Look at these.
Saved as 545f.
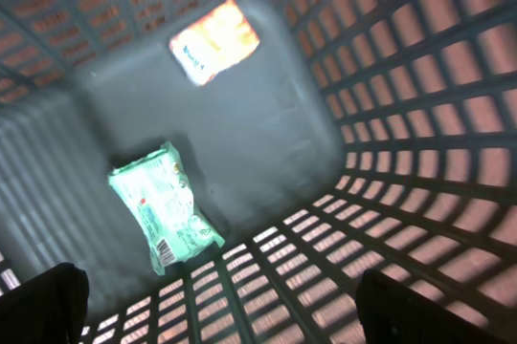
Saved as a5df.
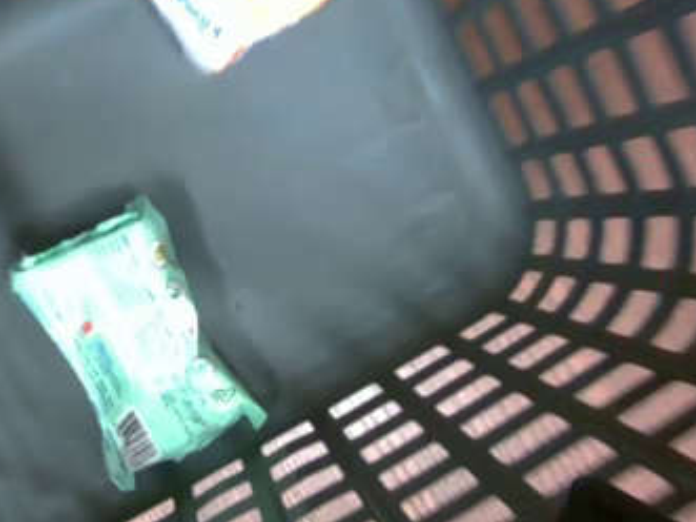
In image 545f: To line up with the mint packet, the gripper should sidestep left.
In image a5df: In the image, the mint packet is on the left.
